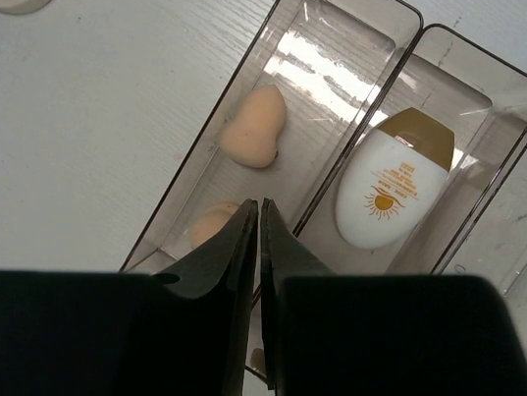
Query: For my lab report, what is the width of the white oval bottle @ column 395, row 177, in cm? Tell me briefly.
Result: I'd estimate 6.1cm.
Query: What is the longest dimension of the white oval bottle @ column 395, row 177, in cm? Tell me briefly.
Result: Around 9.9cm long.
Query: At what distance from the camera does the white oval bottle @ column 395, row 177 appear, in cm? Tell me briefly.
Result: 24.9cm from the camera.
